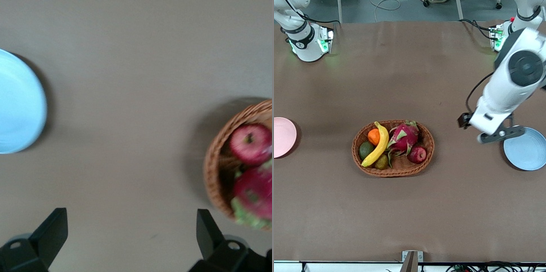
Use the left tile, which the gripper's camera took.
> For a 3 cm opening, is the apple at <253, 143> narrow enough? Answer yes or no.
No
